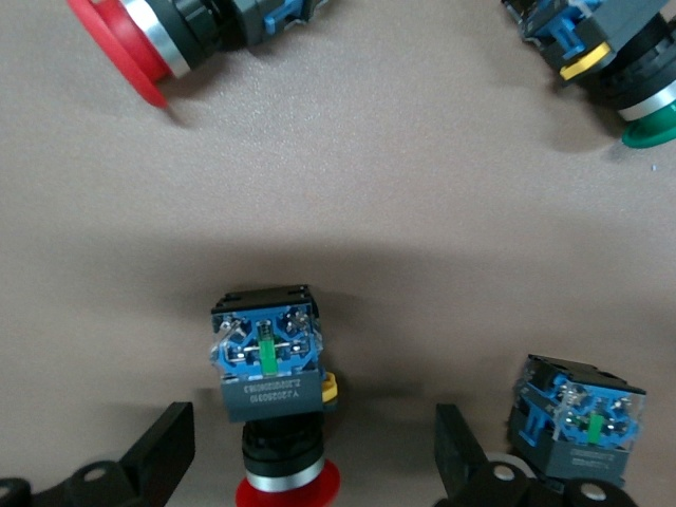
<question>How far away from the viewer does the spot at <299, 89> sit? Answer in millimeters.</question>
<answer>146</answer>
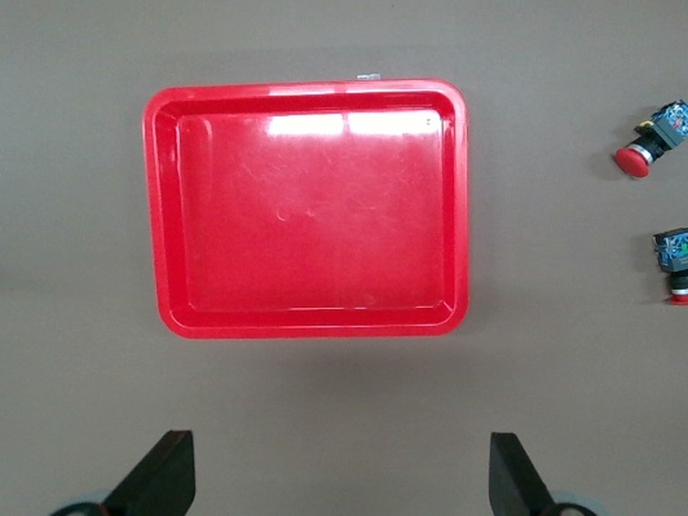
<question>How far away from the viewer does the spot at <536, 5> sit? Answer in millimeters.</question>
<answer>497</answer>
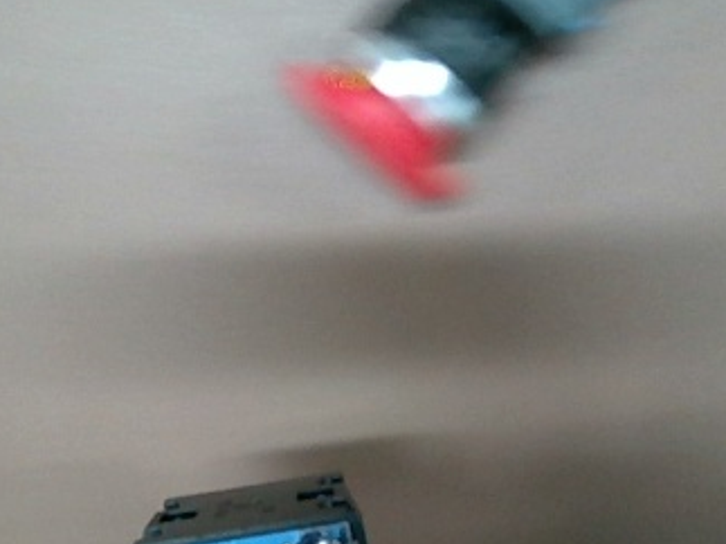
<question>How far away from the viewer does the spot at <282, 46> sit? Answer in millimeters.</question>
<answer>187</answer>
